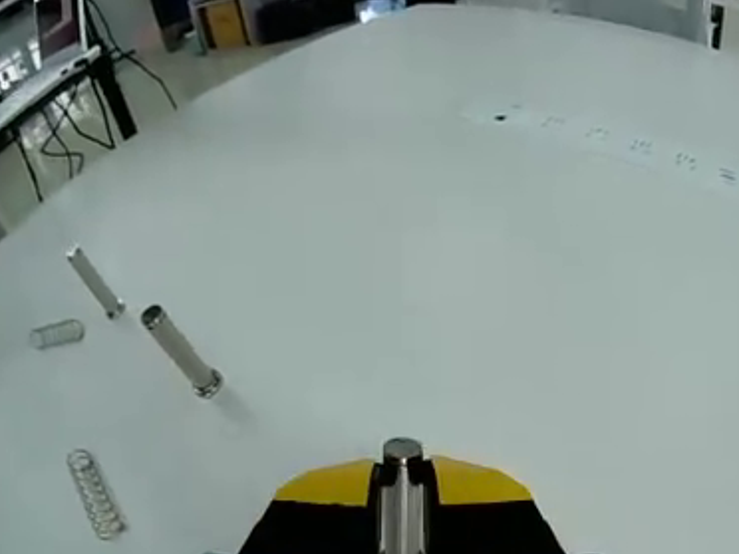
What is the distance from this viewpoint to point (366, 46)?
646mm

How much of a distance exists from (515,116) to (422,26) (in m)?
0.478

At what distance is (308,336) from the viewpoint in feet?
0.723

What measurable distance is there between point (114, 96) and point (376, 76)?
0.564 meters

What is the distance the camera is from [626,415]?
6.07 inches

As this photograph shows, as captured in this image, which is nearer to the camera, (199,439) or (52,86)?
(199,439)

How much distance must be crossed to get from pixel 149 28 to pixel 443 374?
542.6 cm

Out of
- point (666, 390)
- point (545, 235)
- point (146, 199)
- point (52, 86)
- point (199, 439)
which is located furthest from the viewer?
point (52, 86)

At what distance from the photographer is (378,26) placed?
0.769 m

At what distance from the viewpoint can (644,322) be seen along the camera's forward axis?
0.185m

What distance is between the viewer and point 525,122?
0.356 metres

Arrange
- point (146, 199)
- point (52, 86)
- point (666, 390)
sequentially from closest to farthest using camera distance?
point (666, 390)
point (146, 199)
point (52, 86)

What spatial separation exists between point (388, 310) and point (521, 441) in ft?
0.323

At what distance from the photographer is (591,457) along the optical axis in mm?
146

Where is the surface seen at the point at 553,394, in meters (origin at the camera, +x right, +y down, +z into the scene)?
(0.082, 0.053, 0.171)

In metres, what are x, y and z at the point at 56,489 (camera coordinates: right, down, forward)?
(-0.179, 0.119, 0.166)

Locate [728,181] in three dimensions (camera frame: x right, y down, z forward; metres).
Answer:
(0.304, -0.083, 0.255)

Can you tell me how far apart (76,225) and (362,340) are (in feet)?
1.217

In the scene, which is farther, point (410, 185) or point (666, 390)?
point (410, 185)

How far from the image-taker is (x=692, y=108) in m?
0.359

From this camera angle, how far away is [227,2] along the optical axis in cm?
379.7

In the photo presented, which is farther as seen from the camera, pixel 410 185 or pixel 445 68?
pixel 445 68

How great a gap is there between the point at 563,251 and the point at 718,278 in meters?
0.106
